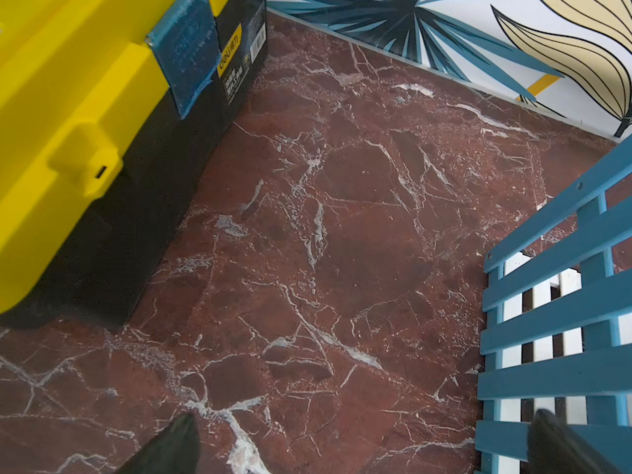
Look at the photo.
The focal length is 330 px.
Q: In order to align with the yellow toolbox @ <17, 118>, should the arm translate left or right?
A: left
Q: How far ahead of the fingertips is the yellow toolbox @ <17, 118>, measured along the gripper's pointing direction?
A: 8.3 cm
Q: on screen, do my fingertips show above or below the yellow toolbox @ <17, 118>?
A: below
